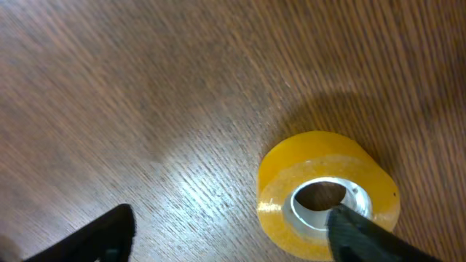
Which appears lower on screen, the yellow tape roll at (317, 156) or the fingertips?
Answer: The fingertips
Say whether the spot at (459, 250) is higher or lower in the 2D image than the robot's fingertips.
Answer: Lower
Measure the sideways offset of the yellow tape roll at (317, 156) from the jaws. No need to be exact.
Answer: Right: 3 cm
